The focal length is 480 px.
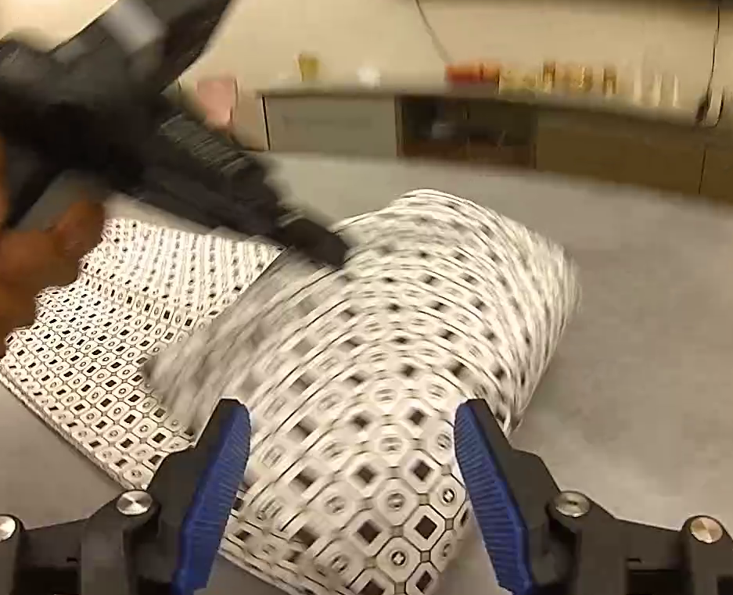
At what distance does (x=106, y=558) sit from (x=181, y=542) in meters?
0.013

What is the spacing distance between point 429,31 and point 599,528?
216.9 cm

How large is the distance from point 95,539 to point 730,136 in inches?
72.17

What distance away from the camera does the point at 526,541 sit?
6.8 cm

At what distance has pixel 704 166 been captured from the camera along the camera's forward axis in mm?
1323

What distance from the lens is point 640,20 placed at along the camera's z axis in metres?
1.443

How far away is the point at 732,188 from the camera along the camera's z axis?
1304 millimetres

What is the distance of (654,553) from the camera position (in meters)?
0.060

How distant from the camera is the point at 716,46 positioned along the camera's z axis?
1.331 metres

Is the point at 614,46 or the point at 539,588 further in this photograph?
the point at 614,46

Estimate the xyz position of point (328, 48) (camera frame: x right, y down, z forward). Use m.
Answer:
(-0.175, -1.195, 2.094)

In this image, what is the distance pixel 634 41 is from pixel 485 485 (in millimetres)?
2048

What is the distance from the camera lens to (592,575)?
55mm

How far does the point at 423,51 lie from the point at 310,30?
586 mm

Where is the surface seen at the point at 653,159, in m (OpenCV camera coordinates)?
(1.002, -0.465, 1.407)

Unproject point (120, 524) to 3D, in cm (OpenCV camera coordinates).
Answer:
(-3.9, 3.7, 6.4)

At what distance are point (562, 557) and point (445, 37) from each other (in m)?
2.150

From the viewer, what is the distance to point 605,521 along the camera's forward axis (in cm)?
6.6

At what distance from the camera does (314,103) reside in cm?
193.0

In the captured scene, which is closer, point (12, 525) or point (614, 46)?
point (12, 525)
